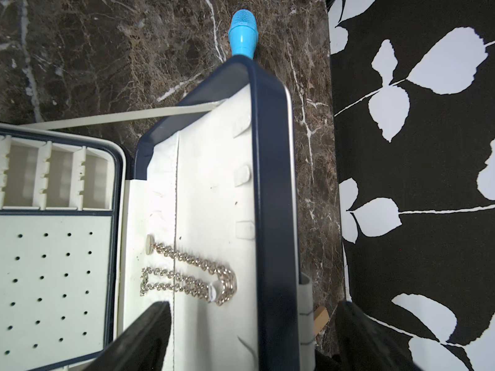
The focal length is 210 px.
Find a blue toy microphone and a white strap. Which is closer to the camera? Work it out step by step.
Blue toy microphone: at (243, 34), depth ≈ 32.7 cm
White strap: at (179, 110), depth ≈ 14.1 cm
Depths: 14.1 < 32.7
Closer to the camera: white strap
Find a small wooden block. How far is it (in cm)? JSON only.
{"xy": [322, 316], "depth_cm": 38.5}
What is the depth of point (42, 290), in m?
0.158
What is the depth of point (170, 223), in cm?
16.3
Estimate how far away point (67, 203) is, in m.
0.174
